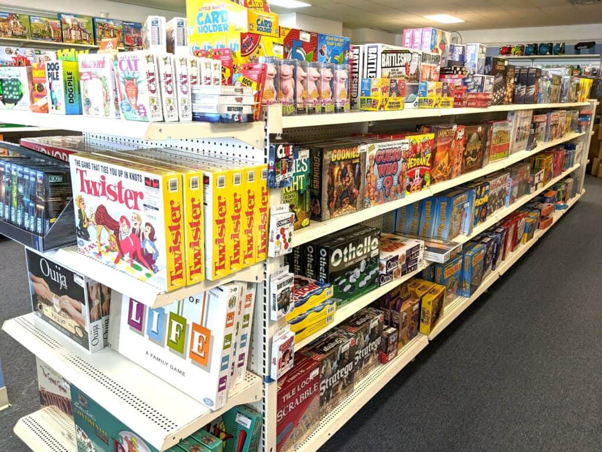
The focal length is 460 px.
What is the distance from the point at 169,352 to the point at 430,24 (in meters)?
12.0

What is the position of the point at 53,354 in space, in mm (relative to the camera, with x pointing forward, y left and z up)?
(1605, 863, -445)

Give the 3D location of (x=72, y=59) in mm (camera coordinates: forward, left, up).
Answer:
(1298, 643, 469)

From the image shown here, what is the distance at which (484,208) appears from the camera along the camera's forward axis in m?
3.28

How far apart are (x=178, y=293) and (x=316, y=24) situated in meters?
10.6

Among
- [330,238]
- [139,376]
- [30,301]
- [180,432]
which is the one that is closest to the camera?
[180,432]

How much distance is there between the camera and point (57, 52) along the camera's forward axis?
1.40 meters

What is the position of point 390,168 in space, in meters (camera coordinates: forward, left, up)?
(2.11, -0.41, 0.26)

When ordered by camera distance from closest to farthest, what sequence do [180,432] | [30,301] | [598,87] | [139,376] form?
[180,432] < [139,376] < [30,301] < [598,87]

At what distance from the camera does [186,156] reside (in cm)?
148

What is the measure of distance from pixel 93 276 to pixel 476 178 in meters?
2.62

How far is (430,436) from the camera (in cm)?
212

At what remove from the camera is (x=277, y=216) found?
141 cm

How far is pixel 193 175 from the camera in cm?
116

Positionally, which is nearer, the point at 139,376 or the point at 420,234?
the point at 139,376

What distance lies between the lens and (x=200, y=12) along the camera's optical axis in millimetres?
1508

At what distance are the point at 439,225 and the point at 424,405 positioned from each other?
1.04m

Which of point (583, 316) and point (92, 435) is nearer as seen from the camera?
point (92, 435)

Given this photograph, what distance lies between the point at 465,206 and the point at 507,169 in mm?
1231

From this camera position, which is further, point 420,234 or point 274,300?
point 420,234

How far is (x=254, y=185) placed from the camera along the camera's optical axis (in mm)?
1317

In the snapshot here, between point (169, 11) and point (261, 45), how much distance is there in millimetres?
8870

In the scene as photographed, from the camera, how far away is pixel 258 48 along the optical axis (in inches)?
57.3
